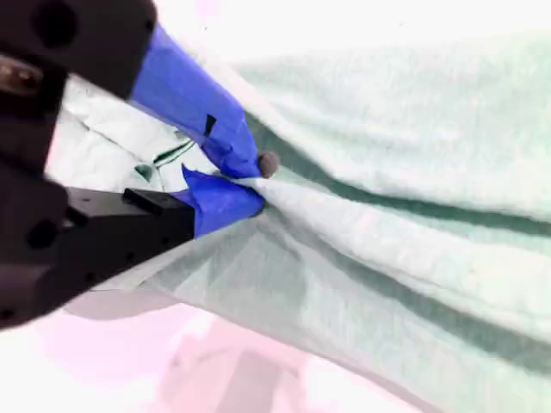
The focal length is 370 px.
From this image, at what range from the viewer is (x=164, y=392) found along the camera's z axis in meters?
0.176

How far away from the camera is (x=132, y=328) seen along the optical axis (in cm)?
20.0

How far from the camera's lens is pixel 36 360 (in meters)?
0.225

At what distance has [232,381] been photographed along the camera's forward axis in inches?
6.38

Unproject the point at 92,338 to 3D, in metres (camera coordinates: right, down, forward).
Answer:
(-0.113, 0.086, 0.211)

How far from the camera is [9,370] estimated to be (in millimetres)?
233

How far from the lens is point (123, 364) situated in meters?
0.194

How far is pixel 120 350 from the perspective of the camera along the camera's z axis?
199mm

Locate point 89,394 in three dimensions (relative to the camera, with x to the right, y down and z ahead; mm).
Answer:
(-106, 111, 197)

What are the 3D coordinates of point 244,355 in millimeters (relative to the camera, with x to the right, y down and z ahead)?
(-22, 76, 164)

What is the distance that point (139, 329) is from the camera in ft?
0.648

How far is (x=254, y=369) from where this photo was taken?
0.159 meters
